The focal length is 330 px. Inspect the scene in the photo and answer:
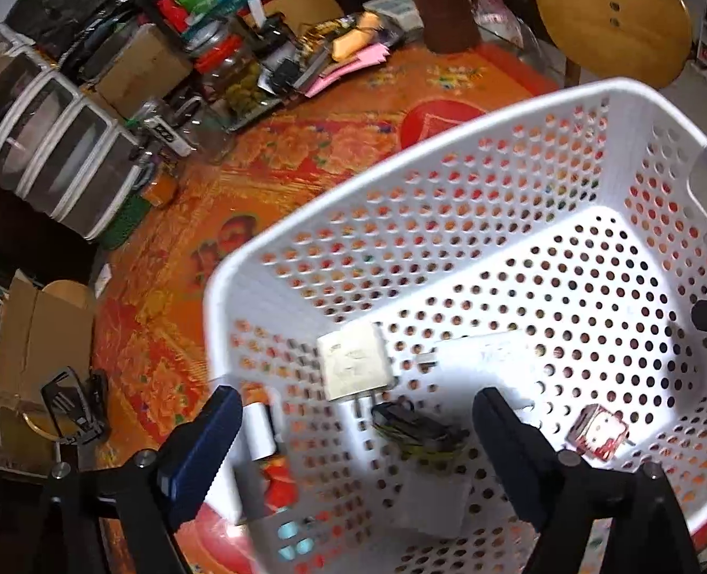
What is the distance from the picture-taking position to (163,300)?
43.0cm

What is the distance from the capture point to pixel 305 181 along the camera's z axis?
1.299 ft

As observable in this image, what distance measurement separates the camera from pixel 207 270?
40.8 centimetres

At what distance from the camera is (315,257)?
202 millimetres

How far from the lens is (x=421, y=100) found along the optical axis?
0.375m

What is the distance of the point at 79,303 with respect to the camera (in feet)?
1.886

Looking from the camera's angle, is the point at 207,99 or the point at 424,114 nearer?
the point at 424,114

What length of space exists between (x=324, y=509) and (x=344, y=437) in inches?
2.60

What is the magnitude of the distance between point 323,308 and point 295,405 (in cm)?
7.7

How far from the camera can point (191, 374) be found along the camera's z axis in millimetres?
352

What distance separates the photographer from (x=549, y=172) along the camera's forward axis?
187 mm

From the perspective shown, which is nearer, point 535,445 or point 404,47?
point 535,445

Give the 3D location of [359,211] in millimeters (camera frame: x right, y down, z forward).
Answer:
(3, -43, 183)

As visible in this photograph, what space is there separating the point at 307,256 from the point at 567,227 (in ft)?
0.679

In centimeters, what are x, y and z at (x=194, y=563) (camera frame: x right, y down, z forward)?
(-18.9, 31.9, 25.0)

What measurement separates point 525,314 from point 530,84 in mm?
312

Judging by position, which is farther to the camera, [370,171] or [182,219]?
[182,219]

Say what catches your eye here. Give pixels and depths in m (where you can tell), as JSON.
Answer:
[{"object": "white charger", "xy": [353, 362], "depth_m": 0.230}, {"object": "brown pot", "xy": [448, 14]}, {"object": "pink cartoon block", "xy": [600, 434], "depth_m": 0.143}, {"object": "dark bundled cable", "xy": [414, 431]}, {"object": "white perforated basket", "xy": [474, 140], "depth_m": 0.156}, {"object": "black clip stand", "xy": [72, 407]}]
